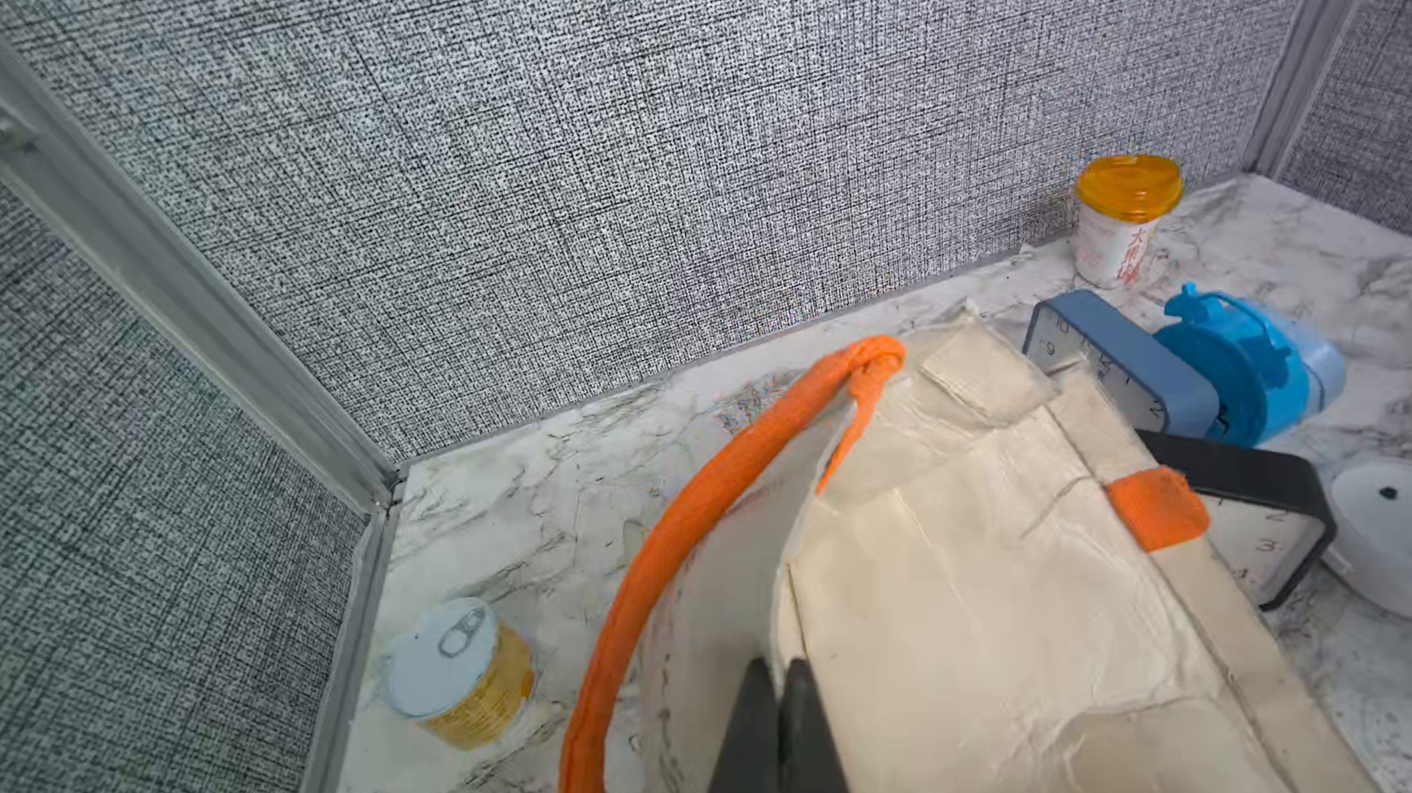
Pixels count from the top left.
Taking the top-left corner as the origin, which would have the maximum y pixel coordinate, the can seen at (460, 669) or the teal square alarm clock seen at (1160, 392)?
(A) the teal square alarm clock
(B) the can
B
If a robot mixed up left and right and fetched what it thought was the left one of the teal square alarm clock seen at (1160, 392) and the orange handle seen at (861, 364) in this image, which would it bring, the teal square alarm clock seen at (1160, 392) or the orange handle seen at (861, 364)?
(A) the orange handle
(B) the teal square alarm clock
B
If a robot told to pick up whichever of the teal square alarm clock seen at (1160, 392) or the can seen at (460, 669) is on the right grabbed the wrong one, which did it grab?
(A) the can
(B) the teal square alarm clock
A
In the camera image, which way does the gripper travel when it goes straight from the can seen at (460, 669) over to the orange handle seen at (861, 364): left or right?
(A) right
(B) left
A
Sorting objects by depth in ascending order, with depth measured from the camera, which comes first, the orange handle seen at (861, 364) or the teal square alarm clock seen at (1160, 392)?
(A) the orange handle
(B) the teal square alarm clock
A
